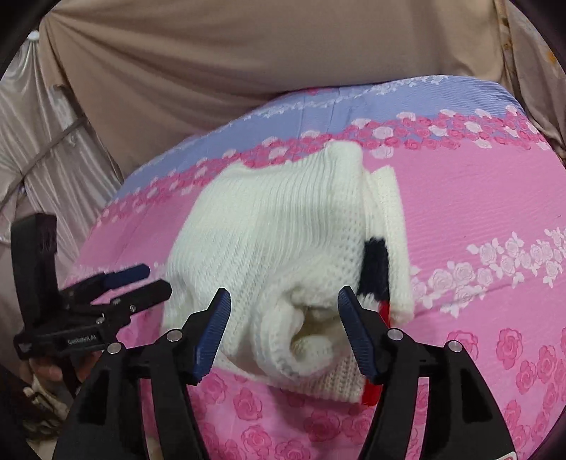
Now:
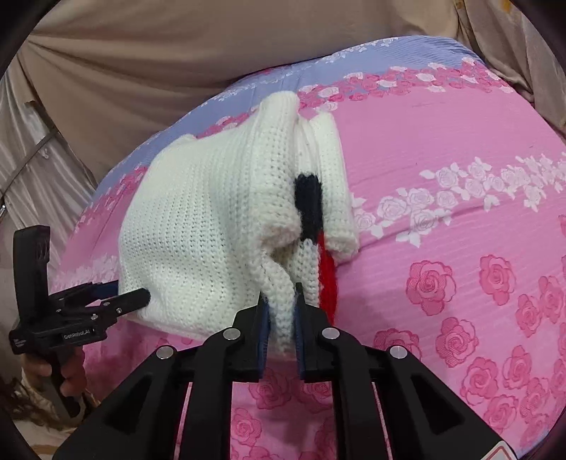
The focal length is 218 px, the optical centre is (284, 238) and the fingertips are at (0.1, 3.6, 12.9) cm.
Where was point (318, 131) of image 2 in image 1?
[381, 188]
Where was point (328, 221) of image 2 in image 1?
[394, 295]
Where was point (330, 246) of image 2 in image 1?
[394, 317]
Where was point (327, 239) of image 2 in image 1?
[392, 312]
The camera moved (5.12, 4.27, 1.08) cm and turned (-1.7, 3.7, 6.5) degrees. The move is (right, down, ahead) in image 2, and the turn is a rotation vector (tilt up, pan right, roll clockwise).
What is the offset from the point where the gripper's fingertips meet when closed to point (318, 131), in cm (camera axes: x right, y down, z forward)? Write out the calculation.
Same point in image 1: (381, 188)
Lens distortion: too large to triangulate
Depth by eye ~ 20.9 cm
Right of the camera ~ 3.6 cm
Down from the camera ~ -11.4 cm
Offset = (right, down, depth) - fingertips = (3.6, -11.4, 20.9) - (0.1, 3.6, 12.9) = (3.5, -15.0, 8.0) cm
If I closed now, would that point be between the fingertips? no
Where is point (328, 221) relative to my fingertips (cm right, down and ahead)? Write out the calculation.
Same point in image 1: (394, 295)
Lens distortion: too large to triangulate
Depth by eye ~ 14.4 cm
Right of the camera = (x - centre x) * depth / focal length = (328 - 284) * 14.4 / 218 = 2.9 cm
Down from the camera = (y - centre y) * depth / focal length = (221 - 238) * 14.4 / 218 = -1.1 cm
Offset = (right, down, depth) - fingertips = (2.9, -1.1, 14.4) - (0.1, 3.6, 12.9) = (2.8, -4.7, 1.5) cm
If I closed now, would that point be between the fingertips? no
